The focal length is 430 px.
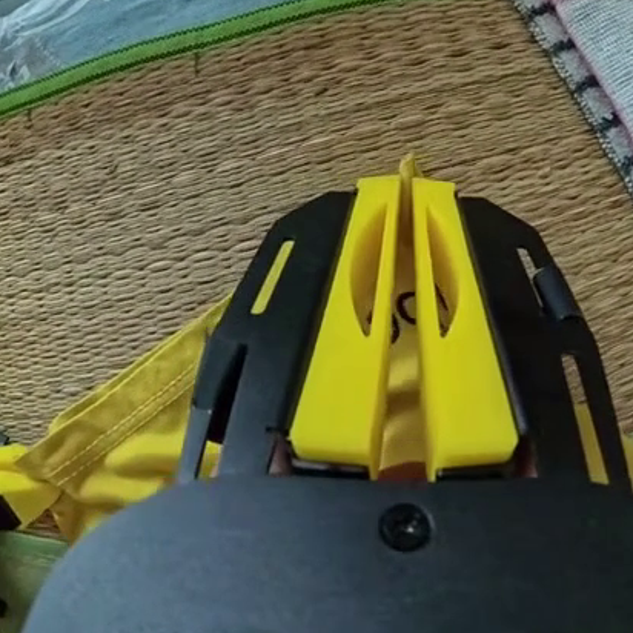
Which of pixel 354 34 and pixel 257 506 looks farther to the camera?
pixel 354 34

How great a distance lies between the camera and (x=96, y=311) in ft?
0.734

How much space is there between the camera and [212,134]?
0.209 metres

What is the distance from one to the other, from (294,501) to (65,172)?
0.795 feet

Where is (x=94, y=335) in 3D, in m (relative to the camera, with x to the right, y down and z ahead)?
(-0.120, 0.016, 0.225)

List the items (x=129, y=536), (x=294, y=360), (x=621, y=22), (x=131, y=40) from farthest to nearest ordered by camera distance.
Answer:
(x=131, y=40) > (x=621, y=22) > (x=294, y=360) > (x=129, y=536)

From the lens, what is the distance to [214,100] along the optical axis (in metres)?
0.207

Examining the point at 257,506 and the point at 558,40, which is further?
the point at 558,40

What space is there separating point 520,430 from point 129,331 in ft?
0.669

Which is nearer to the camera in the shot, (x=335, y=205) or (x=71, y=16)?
(x=335, y=205)

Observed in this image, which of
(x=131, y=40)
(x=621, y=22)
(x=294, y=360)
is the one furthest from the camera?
(x=131, y=40)

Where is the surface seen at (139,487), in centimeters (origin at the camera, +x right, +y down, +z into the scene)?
(-9.5, 9.3, 21.8)

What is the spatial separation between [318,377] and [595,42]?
222 mm

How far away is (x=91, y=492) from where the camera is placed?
0.737 feet

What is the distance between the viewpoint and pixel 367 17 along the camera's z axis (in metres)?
0.191

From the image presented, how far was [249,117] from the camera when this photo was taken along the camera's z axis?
0.674 ft

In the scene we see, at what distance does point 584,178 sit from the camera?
0.178 m

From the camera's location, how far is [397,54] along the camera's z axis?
7.52 inches

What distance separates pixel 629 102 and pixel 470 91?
0.085 metres

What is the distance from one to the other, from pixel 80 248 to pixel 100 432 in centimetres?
9.9

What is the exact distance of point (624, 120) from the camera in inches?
6.20

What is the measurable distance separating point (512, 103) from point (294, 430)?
7.72 inches

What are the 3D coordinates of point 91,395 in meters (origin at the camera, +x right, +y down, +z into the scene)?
(-0.122, 0.048, 0.224)
